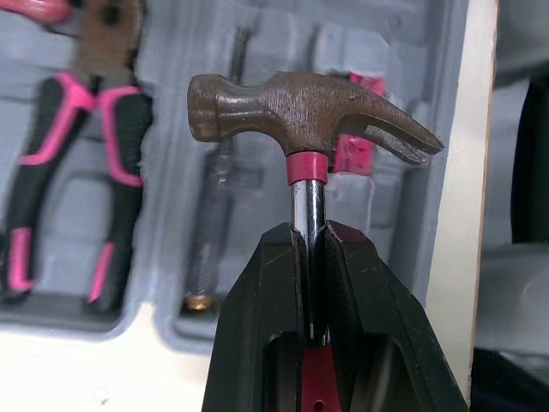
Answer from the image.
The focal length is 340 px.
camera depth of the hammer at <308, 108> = 4 in
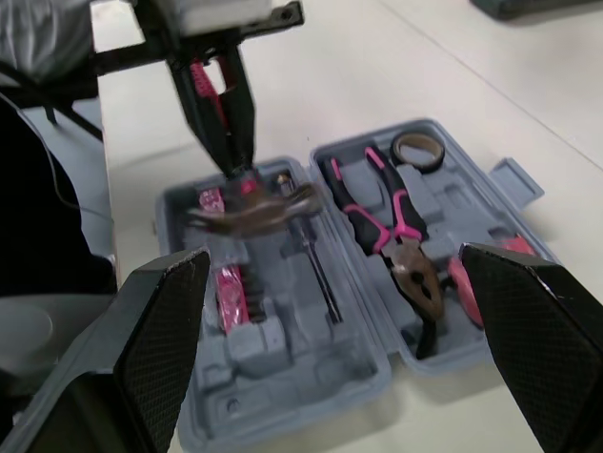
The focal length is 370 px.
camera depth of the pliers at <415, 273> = 10 in
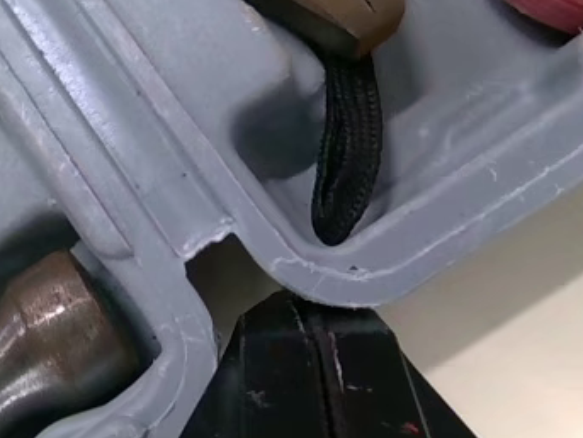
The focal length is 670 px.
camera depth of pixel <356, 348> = 3 in
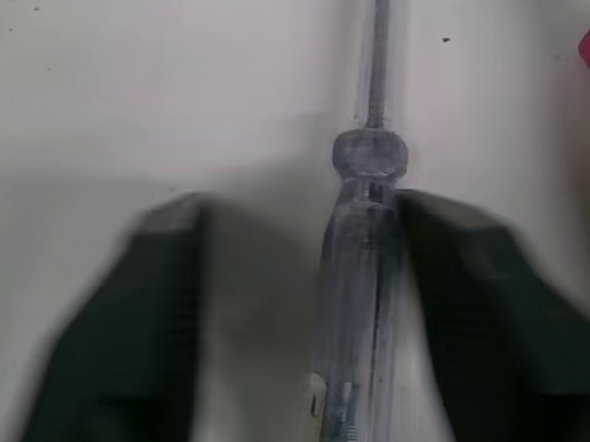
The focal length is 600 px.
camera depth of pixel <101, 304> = 3 in
